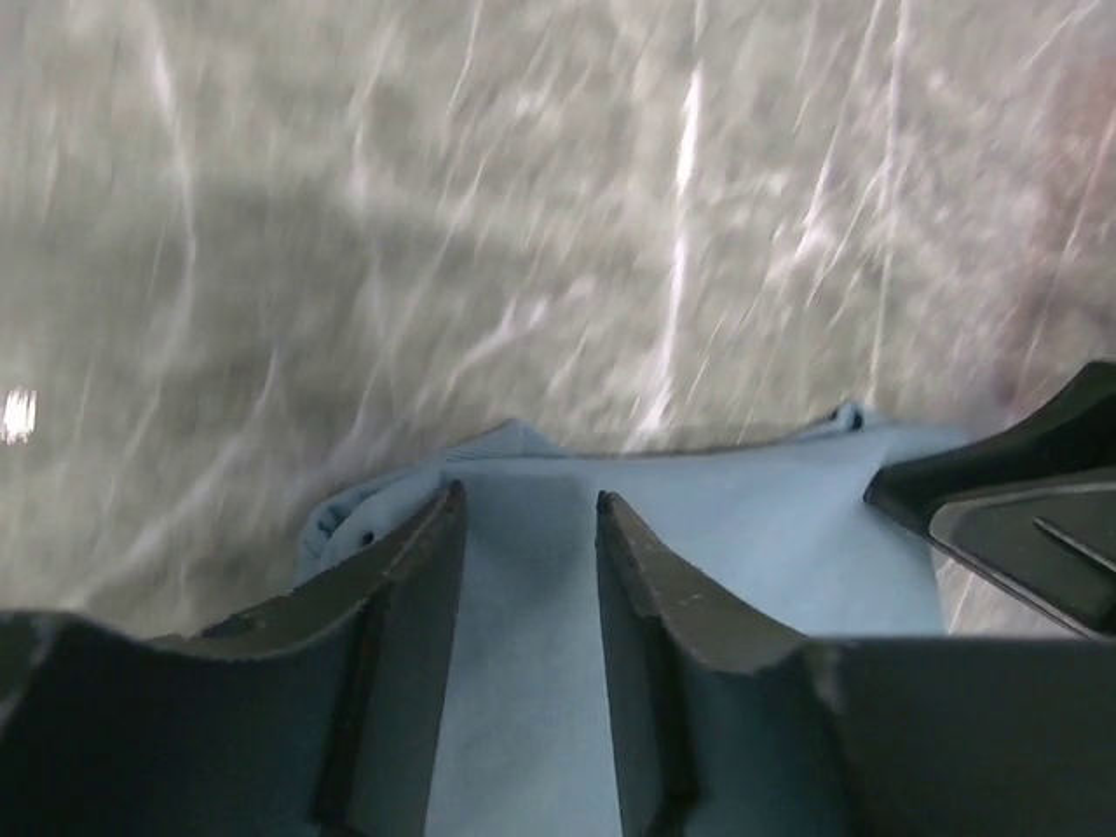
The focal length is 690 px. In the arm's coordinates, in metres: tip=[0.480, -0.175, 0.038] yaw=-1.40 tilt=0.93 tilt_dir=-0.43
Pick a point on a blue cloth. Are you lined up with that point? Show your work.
Blue cloth: at (773, 518)
Going straight down, the gripper lands at: (483, 485)
Error right in the picture ≈ 0.108 m
Error up in the picture ≈ -0.027 m
Picture right, in the arm's axes = (cos(yaw), sin(yaw)) = (cos(-1.40), sin(-1.40)) = (0.170, -0.985)
Picture up, in the arm's axes = (-sin(yaw), cos(yaw)) = (0.985, 0.170)
Move = error right × picture right + error up × picture up = 0.108 × (0.170, -0.985) + (-0.027) × (0.985, 0.170) = (-0.008, -0.111) m
New position = tip + move = (0.480, -0.175) + (-0.008, -0.111) = (0.472, -0.286) m
Length of the move = √((-0.008)² + (-0.111)²) = 0.111 m
Lined up (within 0.02 m)? 0.111 ≥ 0.02, so no
